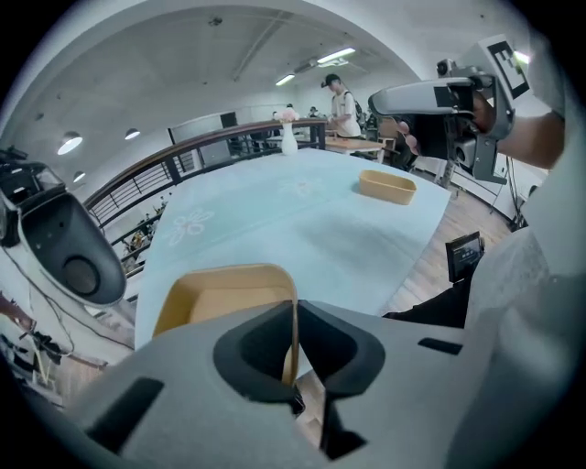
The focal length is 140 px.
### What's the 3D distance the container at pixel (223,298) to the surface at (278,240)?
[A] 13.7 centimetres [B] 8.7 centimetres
A

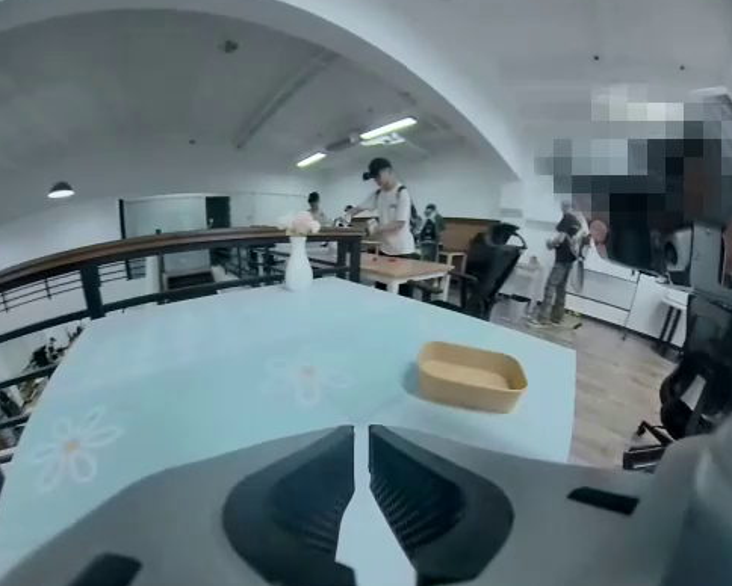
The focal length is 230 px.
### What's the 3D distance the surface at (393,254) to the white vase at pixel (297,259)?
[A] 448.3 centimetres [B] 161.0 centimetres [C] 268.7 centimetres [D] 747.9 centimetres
B

